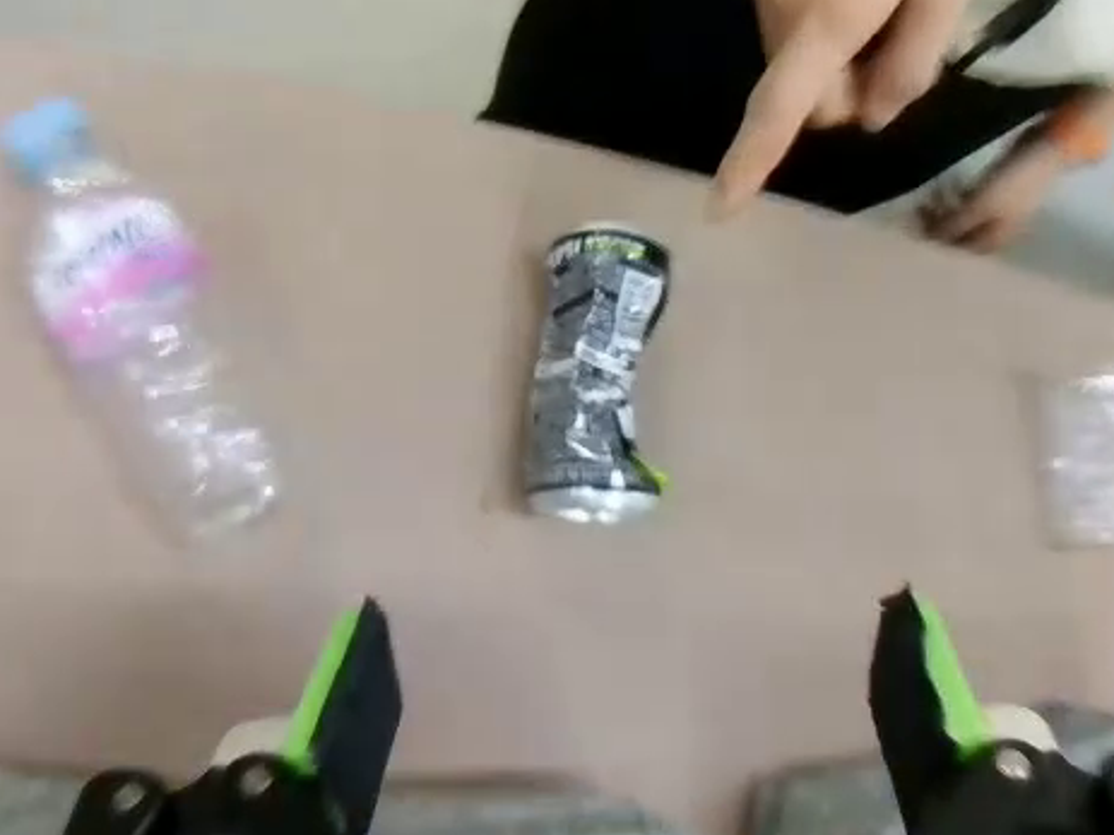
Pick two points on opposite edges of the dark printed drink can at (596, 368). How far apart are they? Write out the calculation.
Real size ≈ 11.4 cm
Endpoints: (591, 520), (601, 224)
Size in the image = √((601 - 591)² + (520 - 224)²) = 296 px
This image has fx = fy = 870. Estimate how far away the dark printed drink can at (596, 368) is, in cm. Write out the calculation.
Distance from the camera = focal length × real size / size in the image = 870 × 11.4 / 296 = 33.5 cm
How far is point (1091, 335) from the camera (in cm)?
55.5
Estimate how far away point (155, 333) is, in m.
0.261
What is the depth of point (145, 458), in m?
0.266
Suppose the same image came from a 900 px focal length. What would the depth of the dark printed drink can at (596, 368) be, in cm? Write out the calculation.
Distance from the camera = focal length × real size / size in the image = 900 × 11.4 / 296 = 34.7 cm
